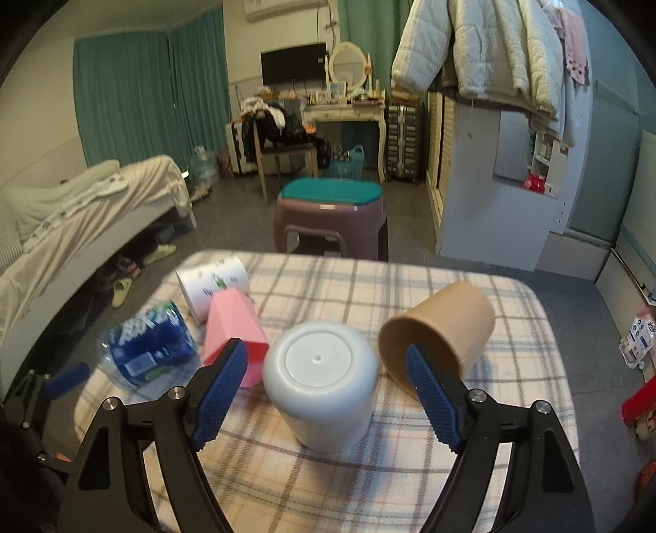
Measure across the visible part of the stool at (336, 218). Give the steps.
Real size ≈ 33.7 cm
Edges: (275, 213), (386, 222)
Size in pixels = sqrt((386 - 275)^2 + (222 - 213)^2) = 111 px
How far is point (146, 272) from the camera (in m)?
1.279
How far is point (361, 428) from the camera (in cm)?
15.5
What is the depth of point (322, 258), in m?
0.380
